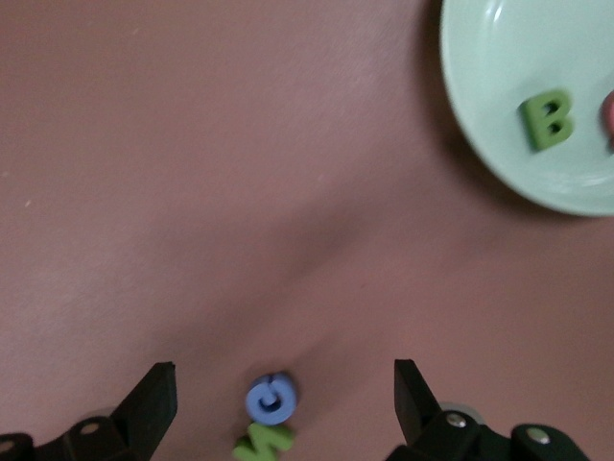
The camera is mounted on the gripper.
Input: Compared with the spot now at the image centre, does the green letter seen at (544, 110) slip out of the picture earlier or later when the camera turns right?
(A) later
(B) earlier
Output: A
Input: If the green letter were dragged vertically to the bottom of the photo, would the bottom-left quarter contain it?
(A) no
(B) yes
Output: A
